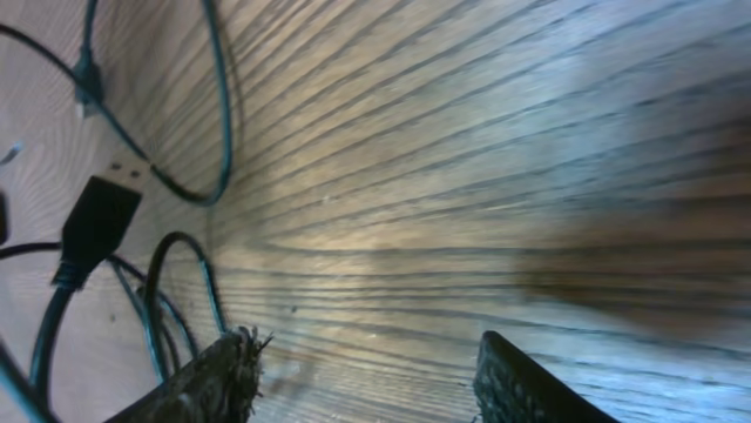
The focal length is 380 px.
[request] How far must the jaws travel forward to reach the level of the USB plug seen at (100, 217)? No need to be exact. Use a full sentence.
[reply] The USB plug seen at (100, 217) lies ahead of the gripper tips, along the gripper axis, by 3 centimeters.
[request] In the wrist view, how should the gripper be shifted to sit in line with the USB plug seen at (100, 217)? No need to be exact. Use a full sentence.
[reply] In its own frame, the gripper should go toward the USB plug seen at (100, 217) by 9 centimeters left and 2 centimeters up.
